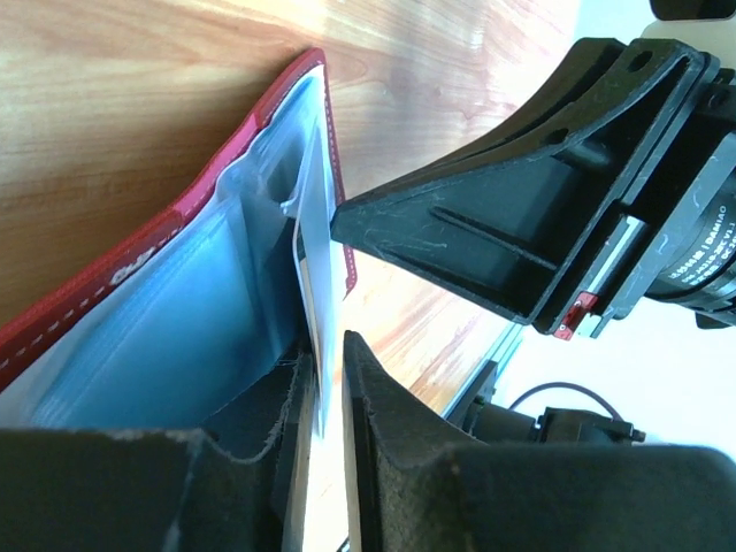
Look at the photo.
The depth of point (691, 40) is 18 cm.
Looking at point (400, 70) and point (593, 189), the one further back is point (400, 70).
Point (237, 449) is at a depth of 7 cm.
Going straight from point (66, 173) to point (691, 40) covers 21 cm.
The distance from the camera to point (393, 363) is 31 cm.
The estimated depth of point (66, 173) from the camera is 10 cm.
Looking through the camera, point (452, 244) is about 18 cm away.
